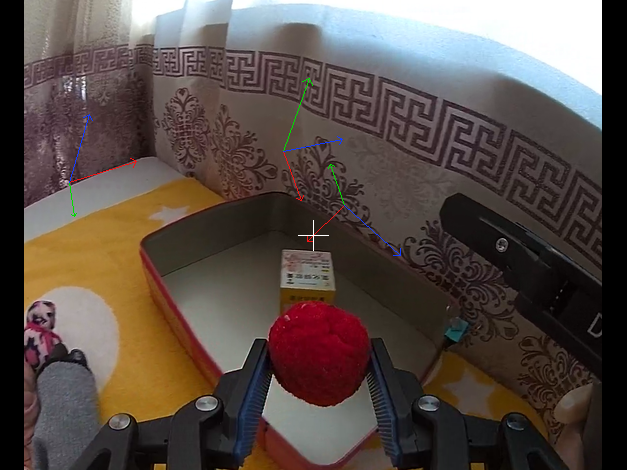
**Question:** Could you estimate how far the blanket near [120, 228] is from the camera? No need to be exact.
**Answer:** Around 34 centimetres

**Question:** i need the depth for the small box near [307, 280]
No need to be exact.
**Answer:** Around 24 centimetres

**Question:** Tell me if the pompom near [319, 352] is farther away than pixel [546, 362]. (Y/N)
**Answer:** N

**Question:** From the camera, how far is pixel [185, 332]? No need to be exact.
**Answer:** Around 18 centimetres

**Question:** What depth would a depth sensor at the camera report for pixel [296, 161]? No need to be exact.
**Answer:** Around 32 centimetres

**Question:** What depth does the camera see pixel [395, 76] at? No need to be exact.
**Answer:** Around 19 centimetres

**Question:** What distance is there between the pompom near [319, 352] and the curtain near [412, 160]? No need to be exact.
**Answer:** Around 16 centimetres

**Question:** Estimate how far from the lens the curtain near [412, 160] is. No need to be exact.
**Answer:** Around 21 centimetres

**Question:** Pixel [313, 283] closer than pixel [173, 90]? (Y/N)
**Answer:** Y

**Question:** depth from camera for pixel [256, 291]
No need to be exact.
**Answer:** Around 29 centimetres

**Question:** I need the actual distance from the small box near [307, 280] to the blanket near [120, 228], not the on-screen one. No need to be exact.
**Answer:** Around 27 centimetres

